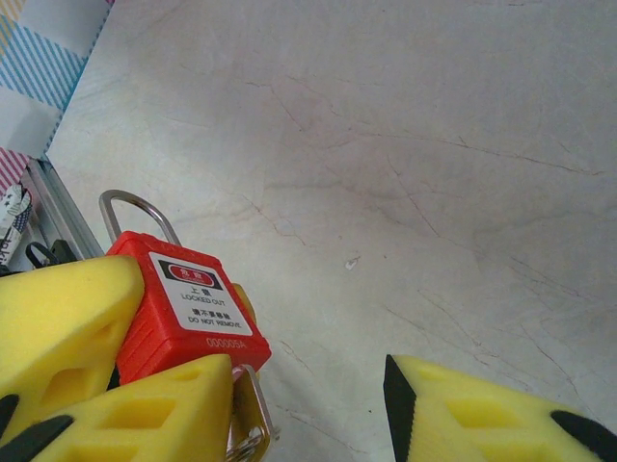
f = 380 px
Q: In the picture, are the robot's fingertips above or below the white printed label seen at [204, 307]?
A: below
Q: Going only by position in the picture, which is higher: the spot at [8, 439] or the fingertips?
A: the fingertips
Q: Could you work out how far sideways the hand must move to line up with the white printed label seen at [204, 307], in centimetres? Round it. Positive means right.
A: -3
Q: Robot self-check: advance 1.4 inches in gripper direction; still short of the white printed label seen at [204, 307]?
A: no
